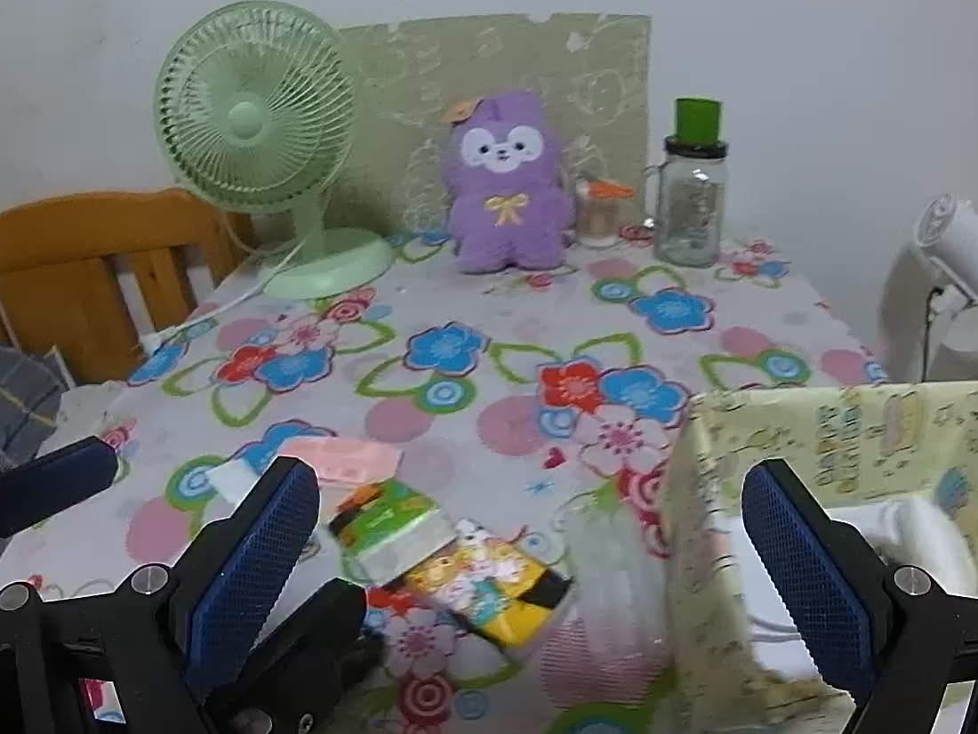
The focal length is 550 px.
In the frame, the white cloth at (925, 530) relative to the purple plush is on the right.
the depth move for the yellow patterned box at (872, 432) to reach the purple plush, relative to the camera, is farther
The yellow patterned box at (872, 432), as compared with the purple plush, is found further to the right in the image.
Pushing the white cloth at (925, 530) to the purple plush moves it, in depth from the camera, farther
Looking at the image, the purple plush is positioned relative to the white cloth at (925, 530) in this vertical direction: up.
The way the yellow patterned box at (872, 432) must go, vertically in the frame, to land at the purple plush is up.
